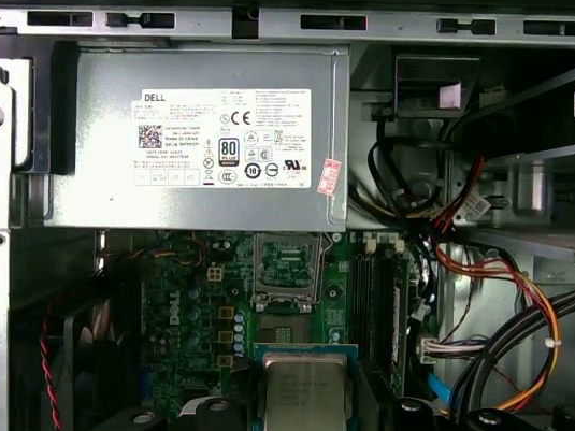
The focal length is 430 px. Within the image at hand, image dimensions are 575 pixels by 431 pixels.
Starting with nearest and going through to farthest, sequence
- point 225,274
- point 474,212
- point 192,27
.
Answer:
point 192,27, point 474,212, point 225,274

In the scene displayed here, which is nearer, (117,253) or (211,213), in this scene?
(211,213)

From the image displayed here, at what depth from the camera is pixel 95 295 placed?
0.718 feet

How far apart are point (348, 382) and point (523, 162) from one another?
176mm

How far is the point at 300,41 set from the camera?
0.574 ft

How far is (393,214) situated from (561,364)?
0.629 feet

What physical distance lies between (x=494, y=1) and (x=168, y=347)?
303 millimetres

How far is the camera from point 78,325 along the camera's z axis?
0.192 m

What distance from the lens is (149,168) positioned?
7.17 inches

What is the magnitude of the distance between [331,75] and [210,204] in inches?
3.00

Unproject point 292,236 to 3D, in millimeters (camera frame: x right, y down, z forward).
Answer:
(4, 16, 327)

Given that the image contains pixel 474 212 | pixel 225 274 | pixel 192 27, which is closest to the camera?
pixel 192 27

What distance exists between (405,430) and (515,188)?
0.938ft

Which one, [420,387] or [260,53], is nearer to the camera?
[260,53]

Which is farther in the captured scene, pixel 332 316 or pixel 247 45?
pixel 332 316

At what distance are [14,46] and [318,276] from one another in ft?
0.784

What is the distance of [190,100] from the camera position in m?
0.181

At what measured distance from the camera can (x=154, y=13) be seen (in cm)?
17.0

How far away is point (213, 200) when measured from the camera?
0.183 metres

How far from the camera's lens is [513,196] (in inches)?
13.08

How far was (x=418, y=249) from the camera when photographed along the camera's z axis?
1.046 ft

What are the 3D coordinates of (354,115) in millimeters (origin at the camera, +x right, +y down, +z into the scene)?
(52, -79, 334)

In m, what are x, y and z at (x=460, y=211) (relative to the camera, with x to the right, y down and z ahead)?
(0.133, -0.003, 0.328)
